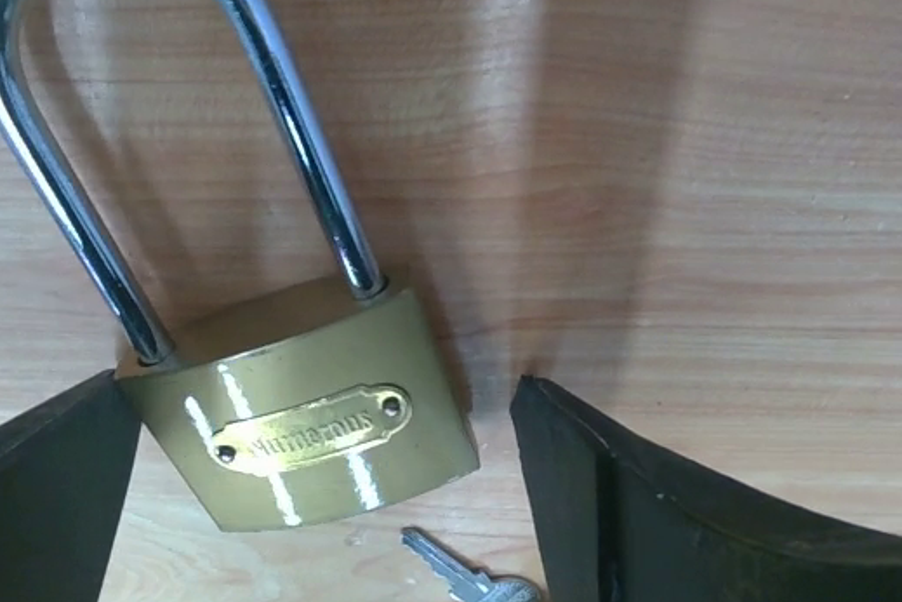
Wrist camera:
Query: If x increases rightward in the image, is the image x of the small silver key at pixel (490,595) minus the image x of the brass padlock negative or positive?
Result: Positive.
Query: Should a planner that only sees the right half of the picture be able to grasp the brass padlock?
Result: No.
